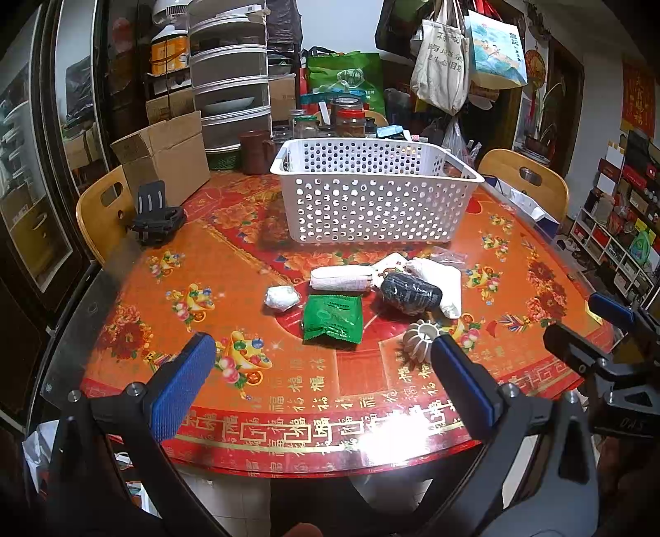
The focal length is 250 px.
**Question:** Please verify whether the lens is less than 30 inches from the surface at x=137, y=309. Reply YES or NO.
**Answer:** YES

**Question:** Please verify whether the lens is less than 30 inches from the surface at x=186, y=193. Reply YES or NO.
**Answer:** YES

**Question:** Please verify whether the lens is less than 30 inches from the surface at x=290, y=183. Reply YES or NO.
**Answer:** YES

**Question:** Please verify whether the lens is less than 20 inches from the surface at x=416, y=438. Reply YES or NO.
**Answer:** YES

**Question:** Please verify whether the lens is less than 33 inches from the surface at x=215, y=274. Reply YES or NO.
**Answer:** YES

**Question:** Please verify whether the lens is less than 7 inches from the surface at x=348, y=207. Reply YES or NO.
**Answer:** NO

